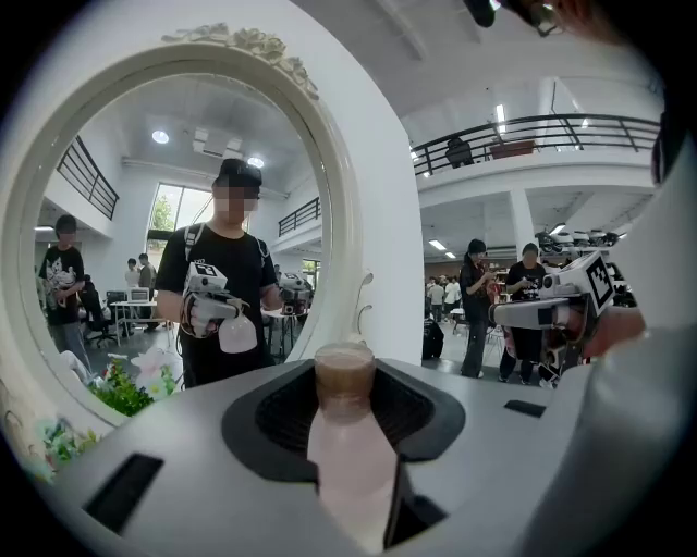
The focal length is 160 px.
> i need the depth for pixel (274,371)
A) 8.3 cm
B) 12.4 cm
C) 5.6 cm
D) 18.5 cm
A
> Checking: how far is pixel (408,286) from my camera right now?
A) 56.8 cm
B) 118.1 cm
A
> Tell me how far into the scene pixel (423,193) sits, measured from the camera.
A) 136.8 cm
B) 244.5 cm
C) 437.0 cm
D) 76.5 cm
B
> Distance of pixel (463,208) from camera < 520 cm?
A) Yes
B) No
A
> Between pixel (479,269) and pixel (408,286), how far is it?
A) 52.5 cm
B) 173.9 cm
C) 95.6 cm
B
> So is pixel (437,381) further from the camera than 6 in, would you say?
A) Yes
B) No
B
